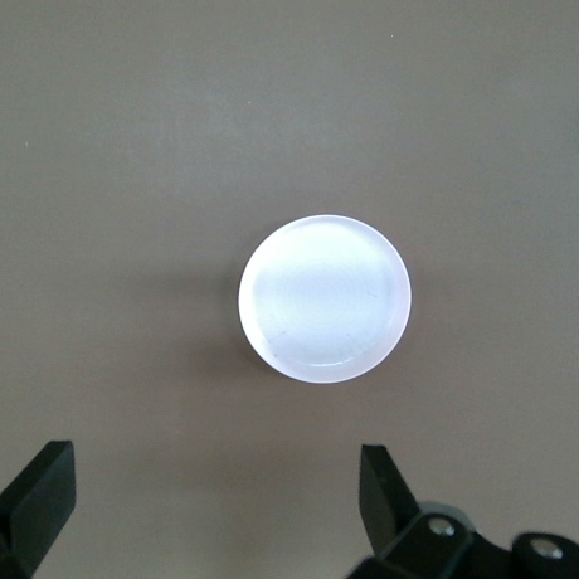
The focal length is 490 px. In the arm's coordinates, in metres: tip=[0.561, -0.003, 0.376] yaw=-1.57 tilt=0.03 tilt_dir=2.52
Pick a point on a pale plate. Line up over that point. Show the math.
Pale plate: at (325, 297)
Where the gripper would land: (245, 287)
Offset right in the image ≈ 0.087 m
Offset up in the image ≈ -0.014 m
Image right, in the arm's axes = (cos(yaw), sin(yaw)) = (cos(-1.57), sin(-1.57)) = (0.001, -1.000)
Image up, in the arm's axes = (-sin(yaw), cos(yaw)) = (1.000, 0.001)
Move = offset right * image right + offset up * image up = 0.087 * (0.001, -1.000) + (-0.014) * (1.000, 0.001) = (-0.014, -0.087) m
Goal = tip + move = (0.561, -0.003) + (-0.014, -0.087) = (0.547, -0.090) m
Distance to move = sqrt((-0.014)^2 + (-0.087)^2) = 0.088 m
Lined up before the move (within 0.02 m)? 0.088 >= 0.02, so no
